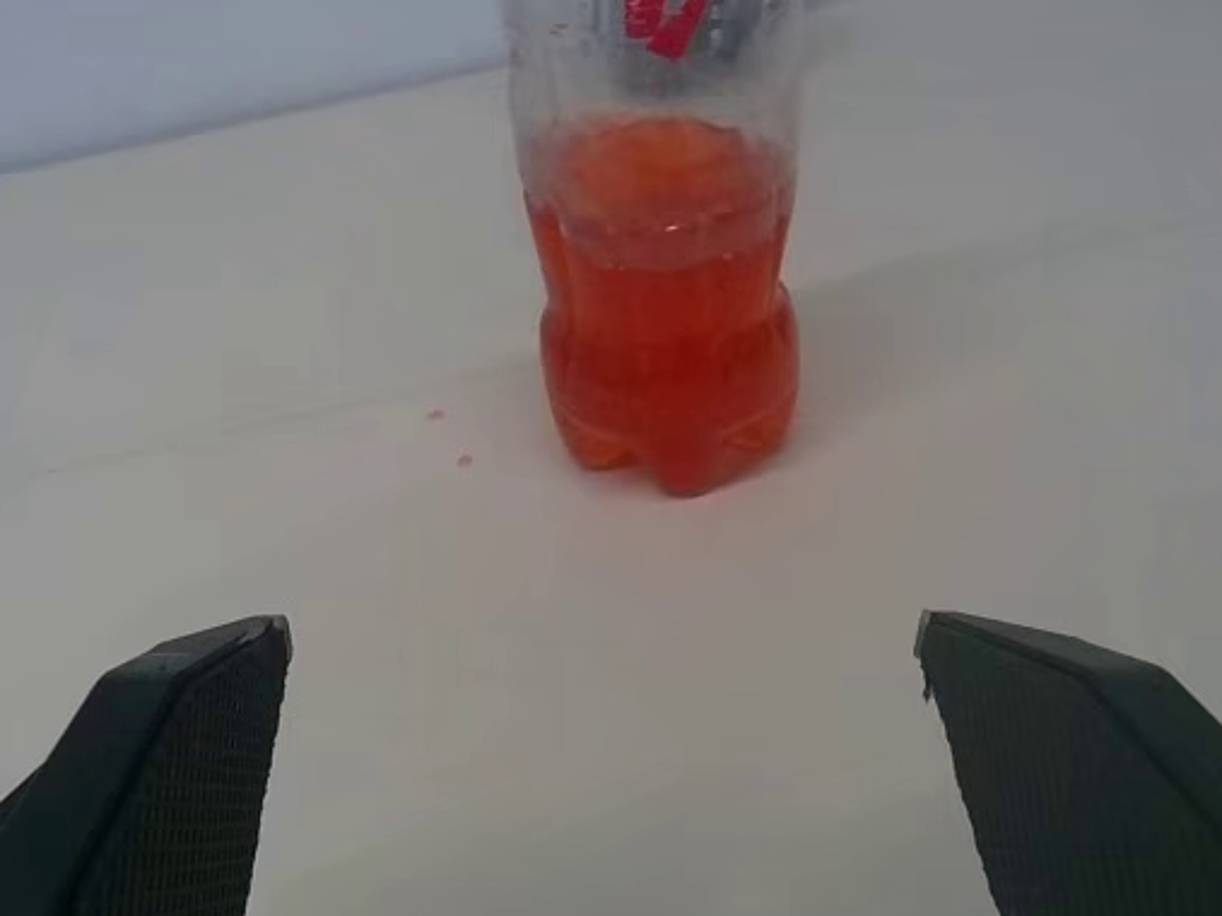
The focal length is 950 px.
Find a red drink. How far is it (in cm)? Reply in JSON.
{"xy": [661, 215], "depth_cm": 19.0}
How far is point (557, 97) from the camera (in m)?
0.189
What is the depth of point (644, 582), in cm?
21.0
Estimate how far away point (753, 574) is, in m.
0.206
